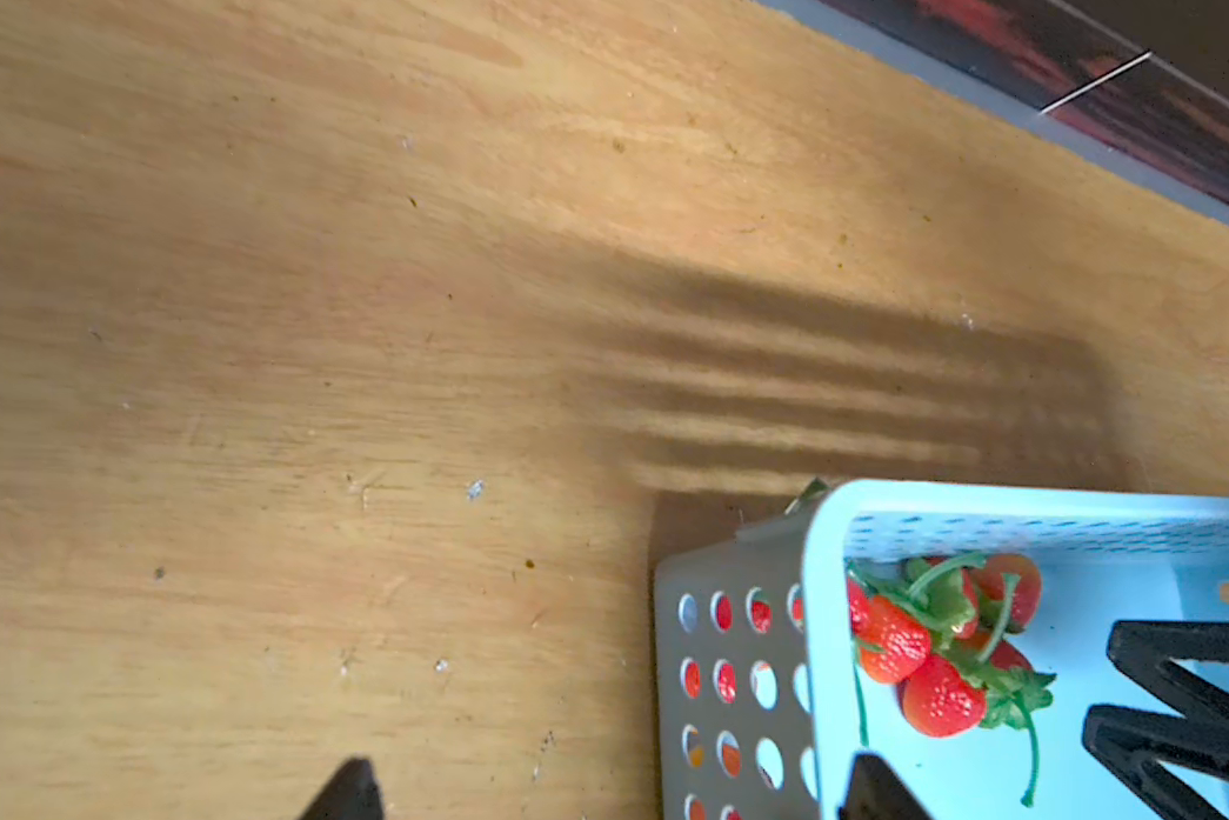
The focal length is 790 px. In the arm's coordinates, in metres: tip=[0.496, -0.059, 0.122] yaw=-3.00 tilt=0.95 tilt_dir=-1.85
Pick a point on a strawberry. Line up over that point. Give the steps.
Strawberry: at (940, 701)
Where the gripper would land: (351, 727)
Offset right in the image ≈ 0.172 m
Offset up in the image ≈ 0.003 m
Image right, in the arm's axes = (cos(yaw), sin(yaw)) = (cos(-3.00), sin(-3.00)) = (-0.990, -0.141)
Image up, in the arm's axes = (-sin(yaw), cos(yaw)) = (0.141, -0.990)
Move = offset right × image right + offset up × image up = 0.172 × (-0.990, -0.141) + 0.003 × (0.141, -0.990) = (-0.170, -0.027) m
Target = tip + move = (0.496, -0.059) + (-0.170, -0.027) = (0.326, -0.086) m
Distance to move = √((-0.170)² + (-0.027)²) = 0.172 m
Lined up to begin with (within 0.02 m)? 0.172 ≥ 0.02, so no
